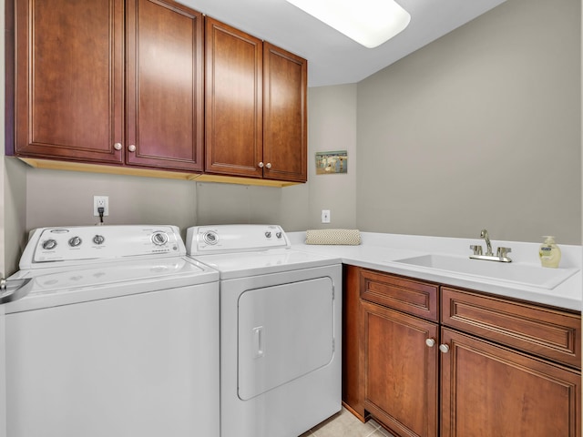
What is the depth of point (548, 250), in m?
1.296
